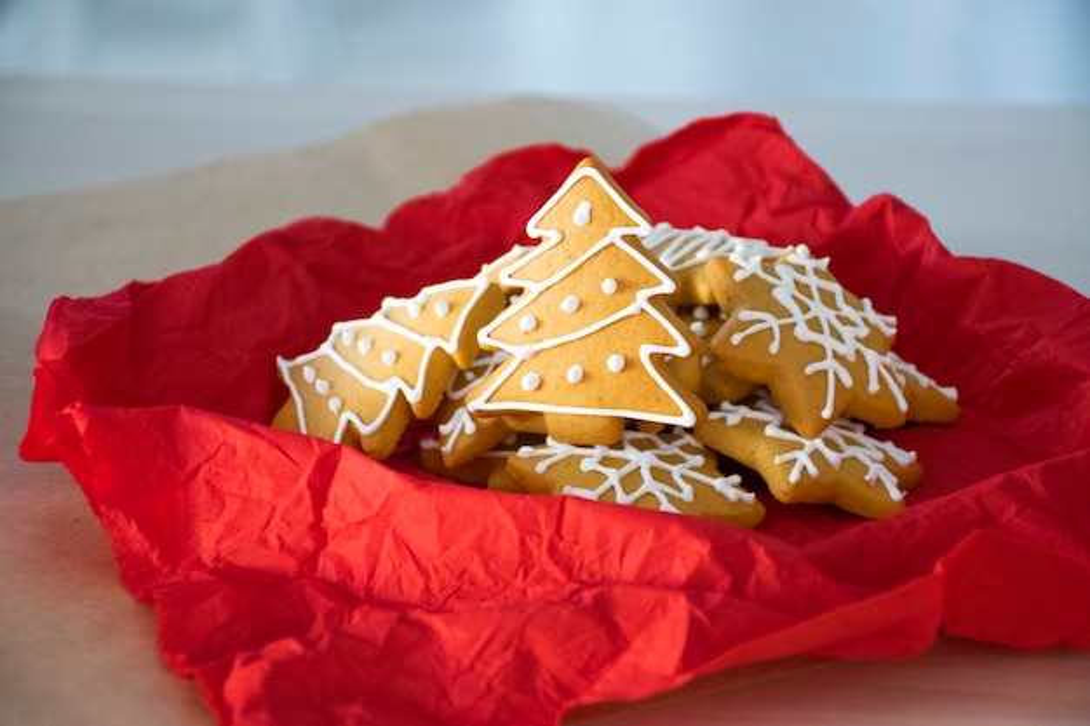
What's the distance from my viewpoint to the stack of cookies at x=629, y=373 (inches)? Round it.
32 in
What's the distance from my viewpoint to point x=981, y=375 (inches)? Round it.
36 in
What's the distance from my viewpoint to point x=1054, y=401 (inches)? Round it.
34 in
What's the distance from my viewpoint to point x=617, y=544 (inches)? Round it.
29 in
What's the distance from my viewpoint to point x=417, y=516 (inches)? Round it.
30 in
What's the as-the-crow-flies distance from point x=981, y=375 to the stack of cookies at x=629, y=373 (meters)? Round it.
0.15 m
